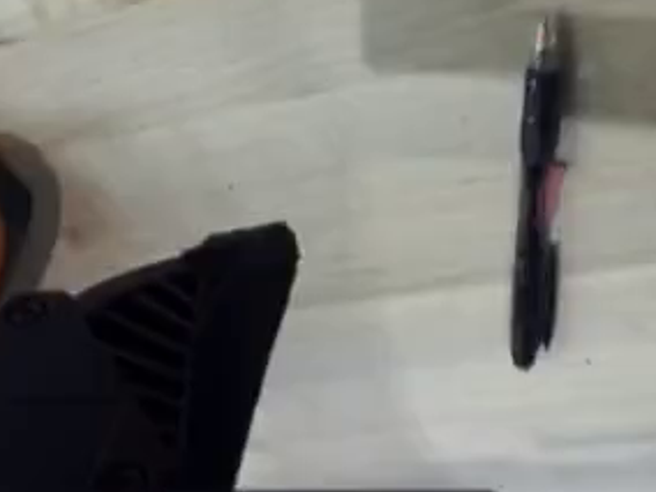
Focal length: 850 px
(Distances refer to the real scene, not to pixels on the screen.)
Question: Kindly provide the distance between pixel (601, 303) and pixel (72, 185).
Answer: I get 0.215 meters.

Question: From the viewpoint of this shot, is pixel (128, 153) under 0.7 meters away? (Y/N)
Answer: Y

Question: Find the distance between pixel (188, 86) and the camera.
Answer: The camera is 0.316 meters from pixel (188, 86).

